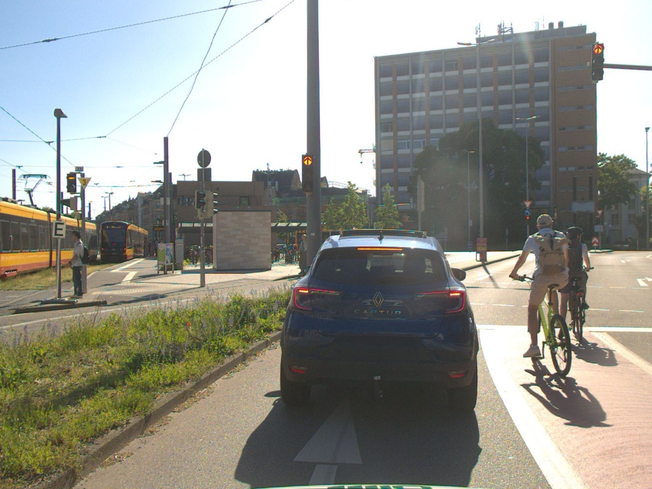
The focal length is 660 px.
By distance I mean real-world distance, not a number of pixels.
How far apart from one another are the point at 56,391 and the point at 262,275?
2149cm

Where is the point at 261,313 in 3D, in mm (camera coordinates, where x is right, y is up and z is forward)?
(-1105, -1137, 11369)

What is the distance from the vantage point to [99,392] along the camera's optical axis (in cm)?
585

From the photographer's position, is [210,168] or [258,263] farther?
[258,263]

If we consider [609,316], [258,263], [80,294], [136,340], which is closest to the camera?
[136,340]

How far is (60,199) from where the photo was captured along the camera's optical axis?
1678 cm

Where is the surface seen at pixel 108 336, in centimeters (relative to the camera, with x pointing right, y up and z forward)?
(-275, -111, 843)

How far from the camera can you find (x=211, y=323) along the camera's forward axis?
934cm

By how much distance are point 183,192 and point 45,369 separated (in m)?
63.8

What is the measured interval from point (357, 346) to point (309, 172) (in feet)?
31.0

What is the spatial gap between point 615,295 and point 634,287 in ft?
10.8

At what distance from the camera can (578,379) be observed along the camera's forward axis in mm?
7278

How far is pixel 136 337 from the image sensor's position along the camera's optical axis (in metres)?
7.90

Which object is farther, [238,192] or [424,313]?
[238,192]

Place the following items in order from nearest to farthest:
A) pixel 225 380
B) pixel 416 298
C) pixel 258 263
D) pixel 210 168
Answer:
pixel 416 298, pixel 225 380, pixel 210 168, pixel 258 263

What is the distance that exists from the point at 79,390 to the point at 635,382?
574 cm

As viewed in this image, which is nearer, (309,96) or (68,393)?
(68,393)

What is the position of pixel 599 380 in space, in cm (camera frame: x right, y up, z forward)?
(303, -144, 723)

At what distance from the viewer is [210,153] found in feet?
75.7

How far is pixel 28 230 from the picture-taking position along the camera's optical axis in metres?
16.2

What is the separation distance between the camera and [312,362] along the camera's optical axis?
224 inches

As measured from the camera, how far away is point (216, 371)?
281 inches

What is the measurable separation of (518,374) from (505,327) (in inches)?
160
